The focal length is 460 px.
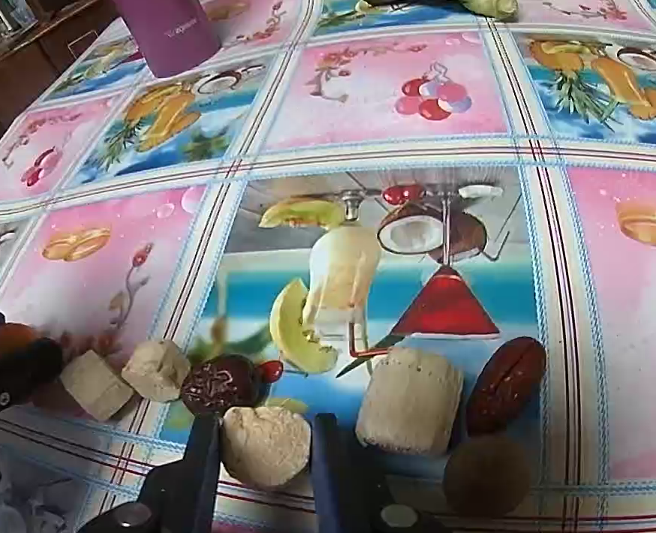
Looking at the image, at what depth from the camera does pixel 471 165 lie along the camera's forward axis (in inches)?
7.57

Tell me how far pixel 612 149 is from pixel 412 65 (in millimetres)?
130

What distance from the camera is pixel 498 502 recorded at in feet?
0.330

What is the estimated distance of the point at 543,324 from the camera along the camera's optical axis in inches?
5.49

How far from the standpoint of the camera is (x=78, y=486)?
13.7cm

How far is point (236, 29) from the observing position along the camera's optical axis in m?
0.379

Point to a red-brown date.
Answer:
(506, 384)

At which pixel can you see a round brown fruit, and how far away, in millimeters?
(488, 476), 102 millimeters

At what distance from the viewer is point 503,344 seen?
0.417 feet

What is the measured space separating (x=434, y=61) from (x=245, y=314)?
0.195 meters

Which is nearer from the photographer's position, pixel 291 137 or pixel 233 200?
pixel 233 200

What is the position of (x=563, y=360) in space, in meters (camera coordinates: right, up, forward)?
(0.075, -0.027, 0.130)

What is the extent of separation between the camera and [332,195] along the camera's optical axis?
19.9cm

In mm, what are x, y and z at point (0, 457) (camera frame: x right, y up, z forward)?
(-141, -81, 151)

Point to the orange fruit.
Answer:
[8, 339]

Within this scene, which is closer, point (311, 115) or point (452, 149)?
point (452, 149)

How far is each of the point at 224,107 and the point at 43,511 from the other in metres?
0.249

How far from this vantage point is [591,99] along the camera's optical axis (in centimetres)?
20.8

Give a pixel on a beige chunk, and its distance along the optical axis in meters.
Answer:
[266,453], 0.110 meters

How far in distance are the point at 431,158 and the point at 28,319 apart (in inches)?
8.43

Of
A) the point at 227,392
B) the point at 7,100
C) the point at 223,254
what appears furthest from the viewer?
the point at 7,100
